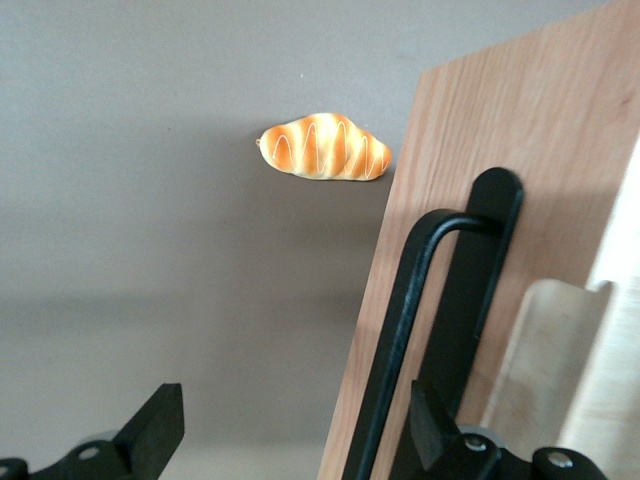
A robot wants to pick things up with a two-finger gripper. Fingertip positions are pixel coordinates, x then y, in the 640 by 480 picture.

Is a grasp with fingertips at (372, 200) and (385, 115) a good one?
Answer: No

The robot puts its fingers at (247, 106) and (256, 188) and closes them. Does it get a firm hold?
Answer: No

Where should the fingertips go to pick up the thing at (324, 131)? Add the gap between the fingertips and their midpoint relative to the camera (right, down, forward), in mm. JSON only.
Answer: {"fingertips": [[323, 189], [328, 102]], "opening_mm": 84, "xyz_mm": [3, -98, 386]}

